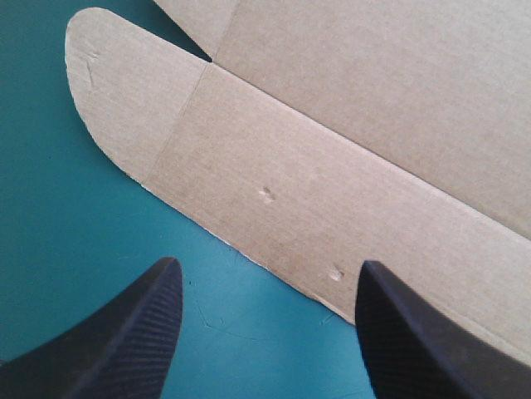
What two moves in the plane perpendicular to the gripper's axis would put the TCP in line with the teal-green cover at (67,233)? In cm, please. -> The gripper should go 14.1 cm left and 6.5 cm down.
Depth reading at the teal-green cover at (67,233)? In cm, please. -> It's 29.1 cm away.
